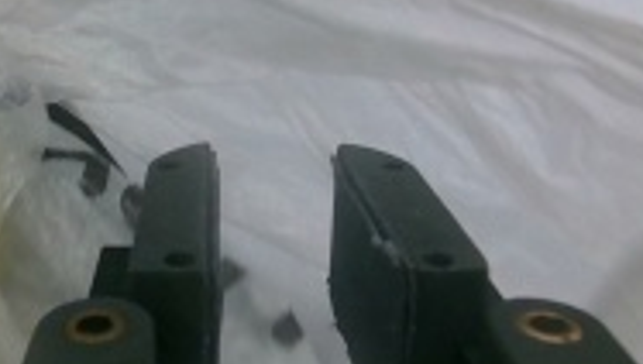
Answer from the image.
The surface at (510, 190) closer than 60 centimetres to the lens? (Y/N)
Y
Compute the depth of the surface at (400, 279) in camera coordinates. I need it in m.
0.079 metres or so.
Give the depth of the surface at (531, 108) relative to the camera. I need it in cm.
The depth is 35.8 centimetres.
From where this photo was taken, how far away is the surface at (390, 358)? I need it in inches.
Looks like 3.3 inches.
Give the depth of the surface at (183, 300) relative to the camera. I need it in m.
I'd say 0.076 metres.
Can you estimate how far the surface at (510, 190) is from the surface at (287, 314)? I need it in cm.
~11.3 centimetres
